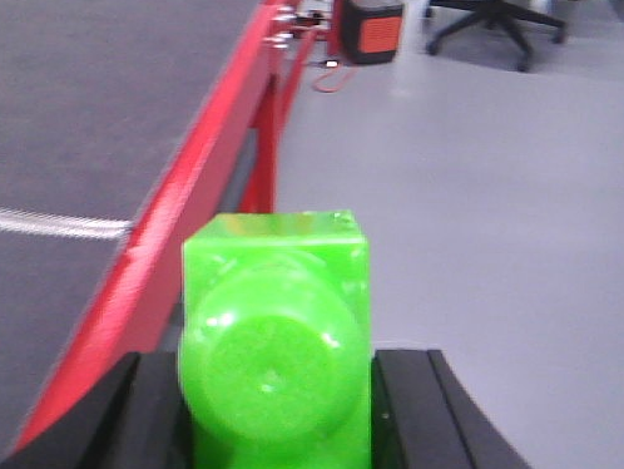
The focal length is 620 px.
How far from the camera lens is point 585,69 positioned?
278.2cm

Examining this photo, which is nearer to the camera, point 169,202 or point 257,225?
point 257,225

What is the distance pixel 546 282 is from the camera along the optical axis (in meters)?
1.79

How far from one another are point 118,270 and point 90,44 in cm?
47.6

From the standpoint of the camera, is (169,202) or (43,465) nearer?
(43,465)

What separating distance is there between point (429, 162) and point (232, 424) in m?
2.17

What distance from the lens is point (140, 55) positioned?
856 millimetres

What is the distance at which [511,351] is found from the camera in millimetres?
1601

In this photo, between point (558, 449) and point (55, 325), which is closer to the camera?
point (55, 325)

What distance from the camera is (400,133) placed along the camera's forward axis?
233.3cm

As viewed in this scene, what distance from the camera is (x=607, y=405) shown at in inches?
59.22

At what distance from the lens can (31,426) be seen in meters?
0.42

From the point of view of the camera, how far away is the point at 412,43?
2.93 metres

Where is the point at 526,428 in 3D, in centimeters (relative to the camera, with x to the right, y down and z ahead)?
(47.7, 43.2, 144.6)

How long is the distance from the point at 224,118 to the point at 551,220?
1495 millimetres

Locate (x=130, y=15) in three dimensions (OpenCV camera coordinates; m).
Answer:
(-0.274, -0.331, 0.920)

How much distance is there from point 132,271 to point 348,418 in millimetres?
473

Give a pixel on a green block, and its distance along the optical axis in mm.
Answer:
[275, 320], 91 mm
